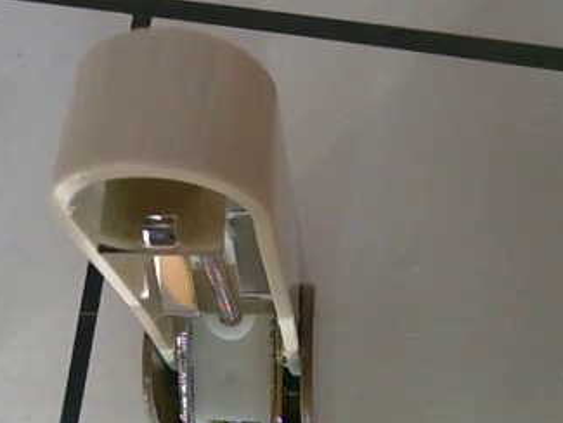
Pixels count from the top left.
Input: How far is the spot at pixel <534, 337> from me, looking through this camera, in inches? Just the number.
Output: 5.0
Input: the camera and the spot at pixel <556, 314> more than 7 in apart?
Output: No
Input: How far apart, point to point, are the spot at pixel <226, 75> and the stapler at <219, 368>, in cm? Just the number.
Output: 5.8
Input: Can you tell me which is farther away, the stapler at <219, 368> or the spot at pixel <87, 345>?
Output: spot at pixel <87, 345>
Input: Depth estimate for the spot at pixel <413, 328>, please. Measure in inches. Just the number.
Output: 5.0
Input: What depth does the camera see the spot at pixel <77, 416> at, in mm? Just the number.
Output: 132
